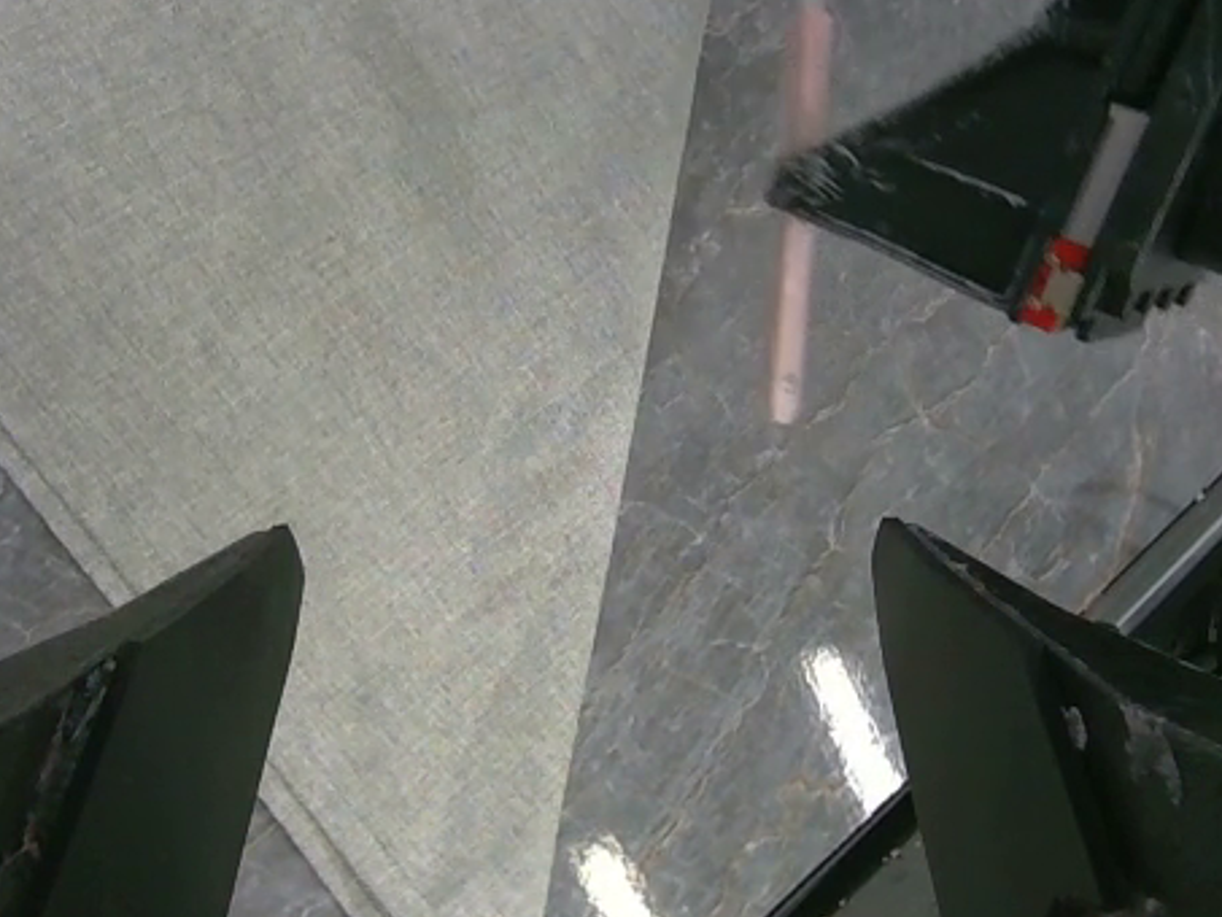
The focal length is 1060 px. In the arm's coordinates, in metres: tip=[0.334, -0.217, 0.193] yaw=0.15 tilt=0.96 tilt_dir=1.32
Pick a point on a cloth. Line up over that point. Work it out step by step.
Cloth: at (236, 109)
Going straight down, the gripper lands at: (282, 469)
Error right in the image ≈ -0.013 m
Error up in the image ≈ 0.101 m
Image right, in the arm's axes = (cos(yaw), sin(yaw)) = (cos(0.15), sin(0.15)) = (0.989, 0.149)
Image up, in the arm's axes = (-sin(yaw), cos(yaw)) = (-0.149, 0.989)
Move = error right · image right + error up · image up = -0.013 · (0.989, 0.149) + 0.101 · (-0.149, 0.989) = (-0.028, 0.098) m
Target = tip + move = (0.334, -0.217) + (-0.028, 0.098) = (0.306, -0.119) m
Length of the move = √((-0.028)² + 0.098²) = 0.102 m
Lined up to begin with (within 0.02 m)? 0.102 ≥ 0.02, so no
